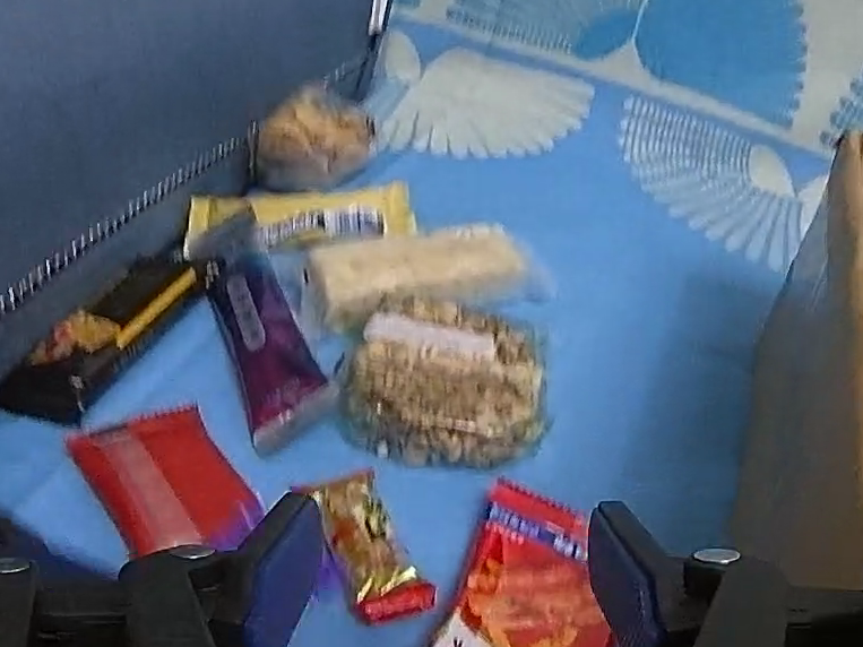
In a mirrored copy of this image, which would be further left, the black-and-gold pack @ (103, 341) or the yellow bar @ (307, 222)?
Answer: the yellow bar
If the arm drove the camera straight at either of the long red packet @ (514, 646) or the yellow bar @ (307, 222) at the same speed, which would leave more time to stop before impact?
Answer: the yellow bar
Does the red flat pack @ (160, 493) come after or before the image centre in a left-to-right scan?
Answer: before
If the yellow bar @ (307, 222) and the red flat pack @ (160, 493) swapped places, would the yellow bar @ (307, 222) look bigger to the camera afterward?
Answer: yes
If a gradient fades the image to black at its bottom edge, which of the red flat pack @ (160, 493) or the black-and-gold pack @ (103, 341) would be dimmed more?
Answer: the red flat pack
Cropping steadily from the right border, which object starts losing pixels first: the yellow bar @ (307, 222) or the red flat pack @ (160, 493)?
Answer: the yellow bar
